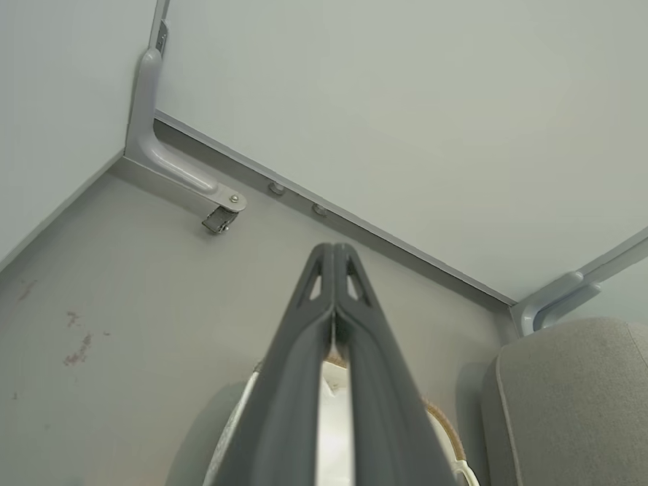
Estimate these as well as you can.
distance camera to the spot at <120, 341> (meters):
0.472
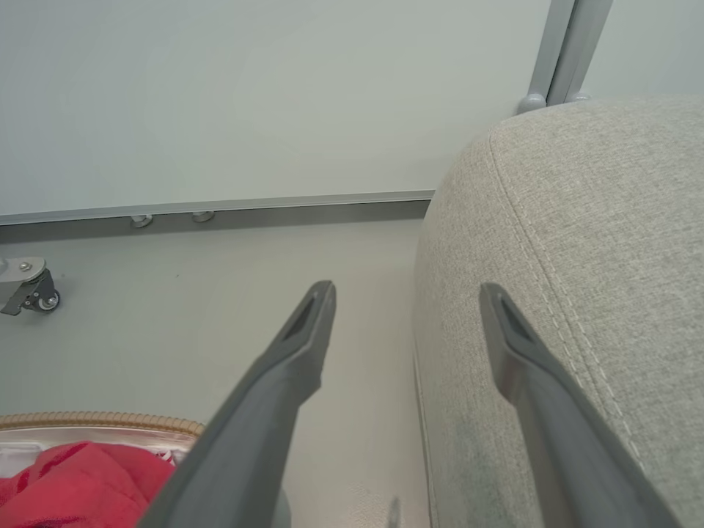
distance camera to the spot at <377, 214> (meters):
0.685
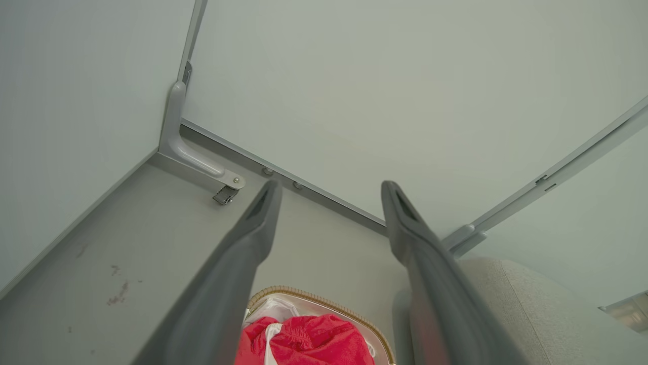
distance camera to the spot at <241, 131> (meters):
0.668
